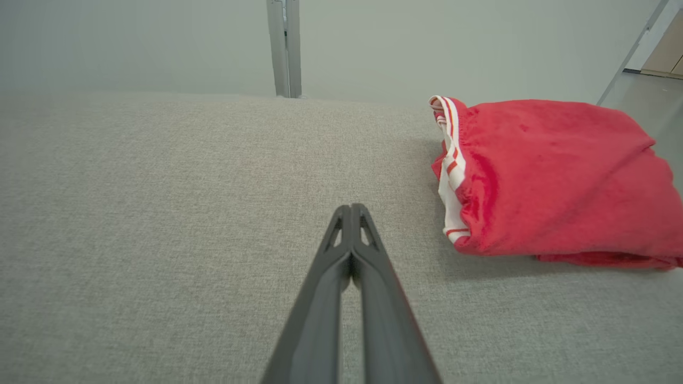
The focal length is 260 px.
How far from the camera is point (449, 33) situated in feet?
2.04

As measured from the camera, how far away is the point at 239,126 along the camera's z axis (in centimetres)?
30.7

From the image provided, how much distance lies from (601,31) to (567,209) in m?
0.84

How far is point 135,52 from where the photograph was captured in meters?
0.59

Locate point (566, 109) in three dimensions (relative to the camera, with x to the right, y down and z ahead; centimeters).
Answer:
(21.9, -7.8, 24.4)

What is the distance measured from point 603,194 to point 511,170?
6.6 centimetres

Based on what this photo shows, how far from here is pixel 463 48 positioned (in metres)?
0.65

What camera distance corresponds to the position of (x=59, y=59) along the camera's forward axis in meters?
0.58

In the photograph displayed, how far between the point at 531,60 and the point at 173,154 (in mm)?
865

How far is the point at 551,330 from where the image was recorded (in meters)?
0.17

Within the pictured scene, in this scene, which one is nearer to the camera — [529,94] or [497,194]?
[497,194]

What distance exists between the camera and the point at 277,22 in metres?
0.58

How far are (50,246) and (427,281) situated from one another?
267 mm

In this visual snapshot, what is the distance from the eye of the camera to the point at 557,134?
223 mm

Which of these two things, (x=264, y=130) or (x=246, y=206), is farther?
(x=264, y=130)

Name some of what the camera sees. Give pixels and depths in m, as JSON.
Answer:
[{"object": "garment", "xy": [554, 175], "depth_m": 0.184}]

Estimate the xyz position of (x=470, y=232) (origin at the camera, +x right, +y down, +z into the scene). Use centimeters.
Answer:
(7.9, 2.5, 15.6)

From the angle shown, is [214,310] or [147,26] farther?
[147,26]
